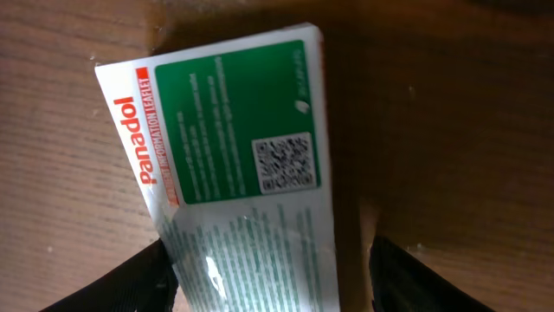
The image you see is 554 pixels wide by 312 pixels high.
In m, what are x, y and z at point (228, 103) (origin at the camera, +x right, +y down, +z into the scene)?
(-0.010, -0.012, 0.064)

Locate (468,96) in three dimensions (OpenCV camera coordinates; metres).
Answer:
(0.057, -0.017, 0.082)

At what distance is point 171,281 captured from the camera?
0.09m

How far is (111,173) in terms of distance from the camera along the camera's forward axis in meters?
0.10

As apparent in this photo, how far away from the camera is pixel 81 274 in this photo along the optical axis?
127mm

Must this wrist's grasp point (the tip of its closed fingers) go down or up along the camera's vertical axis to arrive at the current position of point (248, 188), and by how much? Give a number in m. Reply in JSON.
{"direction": "up", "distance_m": 0.026}

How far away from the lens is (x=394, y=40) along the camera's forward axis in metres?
0.08

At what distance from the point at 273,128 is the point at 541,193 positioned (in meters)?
0.09

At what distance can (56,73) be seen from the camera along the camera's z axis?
0.09 m

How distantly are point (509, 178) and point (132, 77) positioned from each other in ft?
0.37

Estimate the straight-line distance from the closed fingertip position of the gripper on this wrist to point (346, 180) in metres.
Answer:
0.04

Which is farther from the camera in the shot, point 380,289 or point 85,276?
point 85,276

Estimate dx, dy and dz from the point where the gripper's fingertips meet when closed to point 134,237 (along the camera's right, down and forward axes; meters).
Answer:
(-0.058, -0.001, 0.021)

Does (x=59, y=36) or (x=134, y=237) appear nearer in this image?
(x=59, y=36)

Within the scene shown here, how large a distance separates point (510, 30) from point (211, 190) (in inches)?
3.53

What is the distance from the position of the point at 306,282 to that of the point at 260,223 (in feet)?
0.08

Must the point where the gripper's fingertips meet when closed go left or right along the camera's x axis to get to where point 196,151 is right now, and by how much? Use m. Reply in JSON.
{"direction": "left", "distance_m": 0.019}

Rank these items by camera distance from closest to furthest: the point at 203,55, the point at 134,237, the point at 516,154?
the point at 203,55
the point at 516,154
the point at 134,237

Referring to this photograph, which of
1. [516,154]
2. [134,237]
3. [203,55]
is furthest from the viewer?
[134,237]

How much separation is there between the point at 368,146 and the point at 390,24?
1.42 inches

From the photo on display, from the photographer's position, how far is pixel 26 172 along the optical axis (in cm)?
10.9

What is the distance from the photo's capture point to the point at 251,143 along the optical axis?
0.07 metres

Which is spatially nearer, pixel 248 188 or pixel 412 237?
pixel 248 188

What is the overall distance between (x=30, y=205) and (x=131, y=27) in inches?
3.48

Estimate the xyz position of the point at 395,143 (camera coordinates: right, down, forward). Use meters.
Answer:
(0.038, -0.004, 0.089)

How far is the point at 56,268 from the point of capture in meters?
0.13

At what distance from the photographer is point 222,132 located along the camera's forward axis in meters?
0.07
